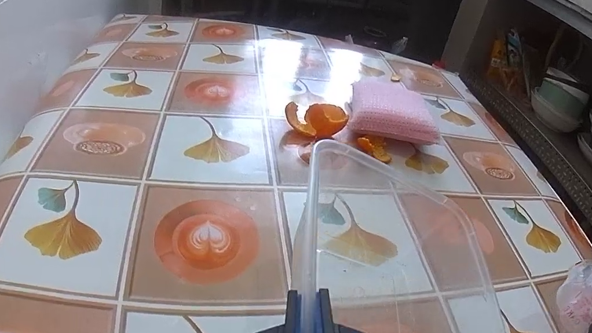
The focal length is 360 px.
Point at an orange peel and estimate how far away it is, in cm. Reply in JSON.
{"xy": [322, 121], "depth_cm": 30.2}
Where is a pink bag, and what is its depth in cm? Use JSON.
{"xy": [389, 110], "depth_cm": 31.7}
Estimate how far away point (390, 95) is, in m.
0.344
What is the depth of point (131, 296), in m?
0.179
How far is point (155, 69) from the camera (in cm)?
36.7
